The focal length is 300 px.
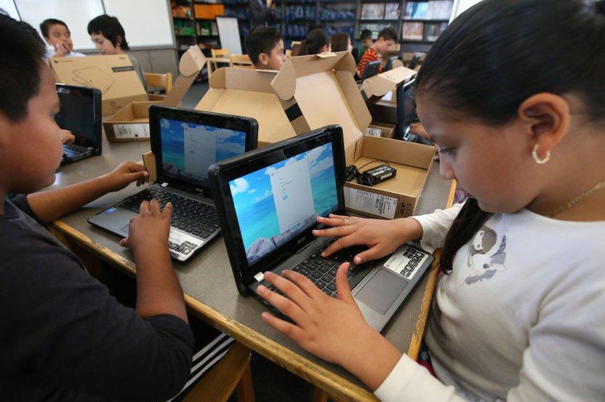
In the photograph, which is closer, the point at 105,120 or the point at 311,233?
the point at 311,233

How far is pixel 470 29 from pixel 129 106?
172 centimetres

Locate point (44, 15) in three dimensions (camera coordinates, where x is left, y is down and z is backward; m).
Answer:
(3.52, -2.52, -4.06)

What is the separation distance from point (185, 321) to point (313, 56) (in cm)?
93

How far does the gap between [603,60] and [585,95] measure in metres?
0.05

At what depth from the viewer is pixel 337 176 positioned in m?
0.82

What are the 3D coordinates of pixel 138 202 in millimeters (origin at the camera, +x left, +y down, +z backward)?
(506, 4, -917)

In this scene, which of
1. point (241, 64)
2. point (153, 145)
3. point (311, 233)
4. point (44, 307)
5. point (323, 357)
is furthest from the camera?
point (241, 64)

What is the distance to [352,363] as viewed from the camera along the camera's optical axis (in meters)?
0.47

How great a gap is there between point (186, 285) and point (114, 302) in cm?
21

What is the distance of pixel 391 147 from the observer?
4.15 ft

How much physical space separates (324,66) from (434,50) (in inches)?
31.4

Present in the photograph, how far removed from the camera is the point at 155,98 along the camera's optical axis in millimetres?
2001

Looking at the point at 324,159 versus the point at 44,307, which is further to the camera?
the point at 324,159

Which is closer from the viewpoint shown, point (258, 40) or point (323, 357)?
point (323, 357)

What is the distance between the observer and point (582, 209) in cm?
47

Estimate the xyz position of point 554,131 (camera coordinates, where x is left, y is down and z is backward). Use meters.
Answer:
(-0.32, -0.09, -0.40)

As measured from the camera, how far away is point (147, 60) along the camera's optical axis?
17.7 feet

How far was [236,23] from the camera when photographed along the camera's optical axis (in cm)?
666

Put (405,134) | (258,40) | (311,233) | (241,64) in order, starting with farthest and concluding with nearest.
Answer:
(241,64), (258,40), (405,134), (311,233)

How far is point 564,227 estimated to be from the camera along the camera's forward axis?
0.47 metres

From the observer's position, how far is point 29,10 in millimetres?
3915

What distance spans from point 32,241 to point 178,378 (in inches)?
12.3
